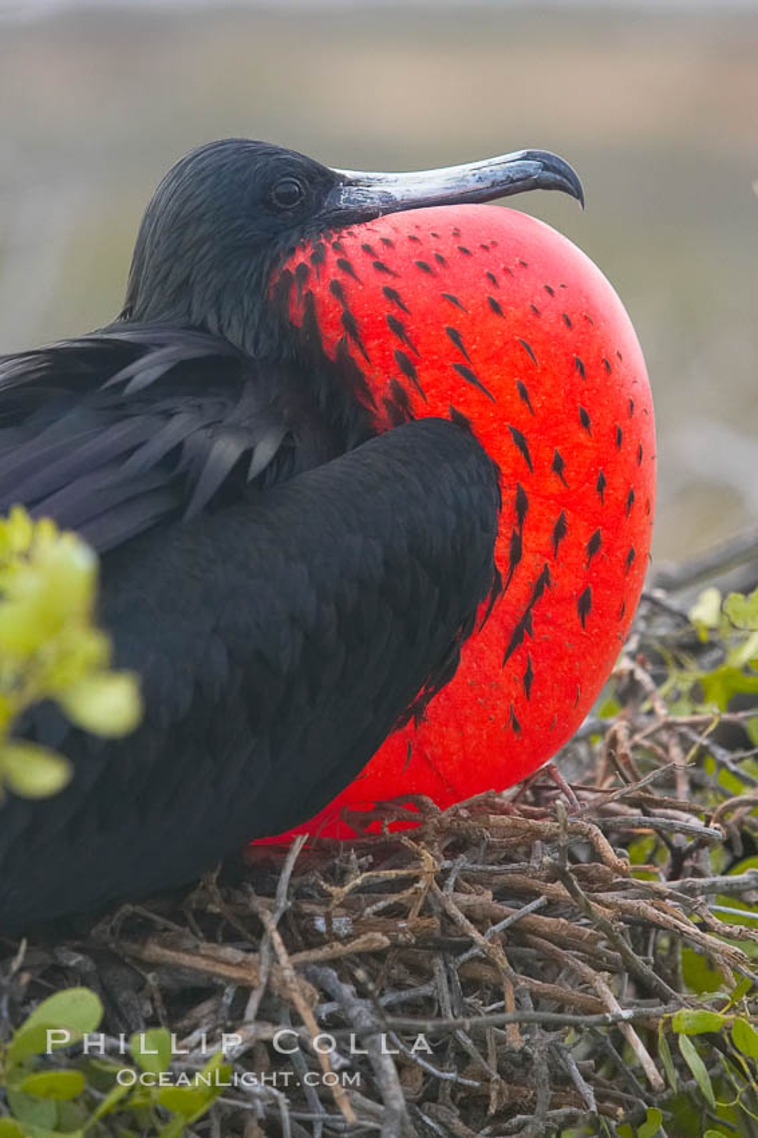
Input: Which is nearer to us in this shot, the surface at [397, 750] or the green leaf at [56, 1020]?
Options: the green leaf at [56, 1020] | the surface at [397, 750]
Output: the green leaf at [56, 1020]
Input: How far is the surface at [560, 548] from where the picture was taken?
Options: 1070 millimetres | 2210 millimetres
Output: 1070 millimetres
Input: From where this photo was taken, how far away is the surface at [186, 414]?
Options: 1044 millimetres | 494 millimetres
Output: 1044 millimetres
Input: I want to know how far the surface at [260, 304] is from the camera.
Options: 1114 millimetres | 1928 millimetres
Output: 1114 millimetres
Input: How far apart, point to point, are the green leaf at [56, 1020] and the surface at [186, 414]?
Options: 73 millimetres | 151 millimetres | 312 millimetres
Output: 312 millimetres
Input: what is distance between the surface at [260, 304] and the surface at [397, 750]
Options: 148 millimetres | 244 millimetres | 401 millimetres
Output: 244 millimetres
